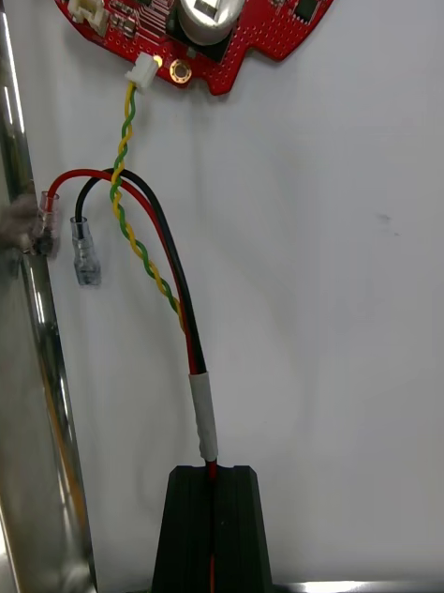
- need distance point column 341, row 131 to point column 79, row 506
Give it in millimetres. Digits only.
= 170
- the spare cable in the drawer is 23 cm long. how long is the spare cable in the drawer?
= 23 cm
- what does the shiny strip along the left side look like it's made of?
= it looks like polished metal.
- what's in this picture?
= a red circuit board at the top with a bundle of coloured wires running down from it over a white surface, towards a black gripper at the bottom.
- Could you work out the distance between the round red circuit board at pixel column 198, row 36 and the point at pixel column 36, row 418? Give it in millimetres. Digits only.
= 130
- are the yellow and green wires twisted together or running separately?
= they're twisted around each other.
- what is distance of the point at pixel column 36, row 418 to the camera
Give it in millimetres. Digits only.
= 129
